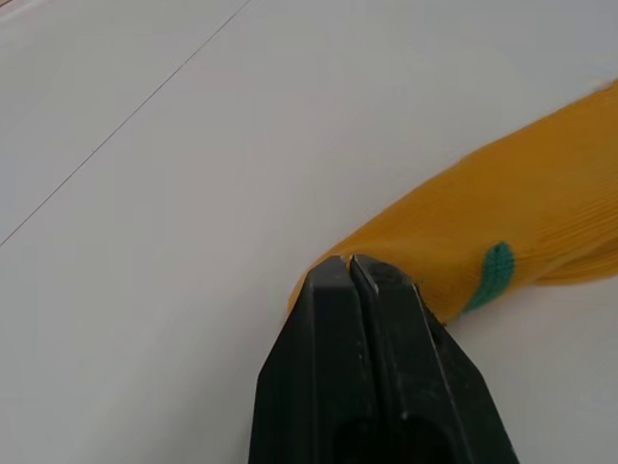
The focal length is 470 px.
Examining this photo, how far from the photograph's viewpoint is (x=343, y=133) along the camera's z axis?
16.3 centimetres

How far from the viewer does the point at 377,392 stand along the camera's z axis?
6.0 cm

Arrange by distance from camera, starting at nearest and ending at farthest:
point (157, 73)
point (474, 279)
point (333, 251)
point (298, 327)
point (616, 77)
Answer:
point (298, 327), point (474, 279), point (333, 251), point (616, 77), point (157, 73)

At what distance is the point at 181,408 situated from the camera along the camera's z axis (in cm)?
11.2

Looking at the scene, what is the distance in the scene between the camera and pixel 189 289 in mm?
133

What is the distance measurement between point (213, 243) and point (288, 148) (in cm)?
4.4

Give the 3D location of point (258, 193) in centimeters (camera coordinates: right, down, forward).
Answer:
(-1.6, -1.2, 15.2)

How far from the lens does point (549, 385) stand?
0.10 meters

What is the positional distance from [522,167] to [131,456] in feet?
0.39

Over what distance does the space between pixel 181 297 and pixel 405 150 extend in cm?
8.3

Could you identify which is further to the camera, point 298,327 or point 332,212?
point 332,212

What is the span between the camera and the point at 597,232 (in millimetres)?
109

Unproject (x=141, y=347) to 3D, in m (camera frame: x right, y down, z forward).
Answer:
(-0.044, 0.030, 0.124)

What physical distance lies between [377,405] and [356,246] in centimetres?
5.5

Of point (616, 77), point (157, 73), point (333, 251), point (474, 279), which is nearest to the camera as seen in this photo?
point (474, 279)

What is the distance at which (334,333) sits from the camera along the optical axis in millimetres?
64

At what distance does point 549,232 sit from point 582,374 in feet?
0.11

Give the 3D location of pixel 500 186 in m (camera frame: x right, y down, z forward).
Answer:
(0.049, -0.012, 0.120)

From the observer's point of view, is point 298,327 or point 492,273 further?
point 492,273

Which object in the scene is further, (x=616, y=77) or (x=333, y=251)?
(x=616, y=77)

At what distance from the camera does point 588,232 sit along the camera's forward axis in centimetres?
10.9

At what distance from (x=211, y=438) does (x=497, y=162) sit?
0.10m

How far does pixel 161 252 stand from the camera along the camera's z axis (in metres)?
0.14
